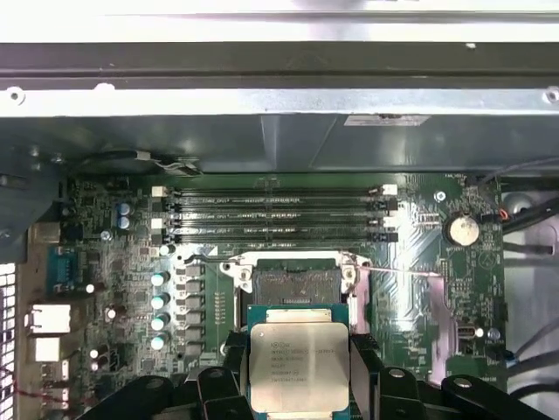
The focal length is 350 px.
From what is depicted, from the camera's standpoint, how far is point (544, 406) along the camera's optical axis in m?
0.247

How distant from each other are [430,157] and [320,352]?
12.9 cm

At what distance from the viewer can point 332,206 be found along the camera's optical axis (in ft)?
0.774

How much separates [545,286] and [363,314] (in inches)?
5.66

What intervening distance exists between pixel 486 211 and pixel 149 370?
0.843 feet

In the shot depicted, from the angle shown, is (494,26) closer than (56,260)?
No

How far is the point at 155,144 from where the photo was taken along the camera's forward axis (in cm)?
17.2

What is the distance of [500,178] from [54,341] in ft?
1.015

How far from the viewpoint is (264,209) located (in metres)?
0.236

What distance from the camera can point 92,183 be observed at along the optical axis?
23.8 cm

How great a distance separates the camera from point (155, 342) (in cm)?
22.5

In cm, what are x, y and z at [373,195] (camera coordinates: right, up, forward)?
(6.3, 1.3, 23.3)

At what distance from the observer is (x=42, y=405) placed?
21.4cm

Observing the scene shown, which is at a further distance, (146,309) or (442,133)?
(146,309)

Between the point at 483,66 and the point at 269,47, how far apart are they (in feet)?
0.182

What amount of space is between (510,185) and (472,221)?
2.10 inches

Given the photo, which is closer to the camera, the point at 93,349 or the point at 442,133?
the point at 442,133

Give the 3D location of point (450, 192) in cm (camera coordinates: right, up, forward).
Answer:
(11.9, 1.5, 23.9)

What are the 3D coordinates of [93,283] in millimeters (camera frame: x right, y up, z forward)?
(-123, -45, 227)

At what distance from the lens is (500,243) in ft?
0.783

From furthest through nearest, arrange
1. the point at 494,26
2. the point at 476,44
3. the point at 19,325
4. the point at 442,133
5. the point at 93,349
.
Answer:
the point at 494,26 > the point at 93,349 > the point at 19,325 > the point at 442,133 > the point at 476,44

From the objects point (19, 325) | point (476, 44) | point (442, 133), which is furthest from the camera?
point (19, 325)

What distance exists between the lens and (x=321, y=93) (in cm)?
8.9
